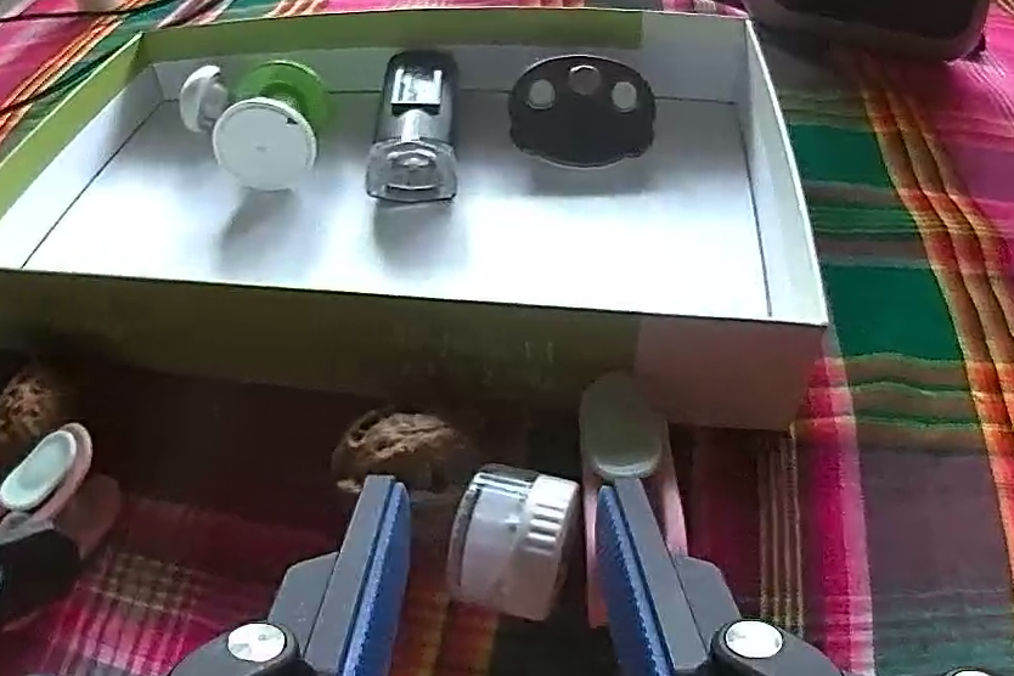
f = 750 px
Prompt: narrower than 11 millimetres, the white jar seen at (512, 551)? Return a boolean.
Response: false

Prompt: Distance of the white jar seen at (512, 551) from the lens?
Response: Approximately 4.9 inches.

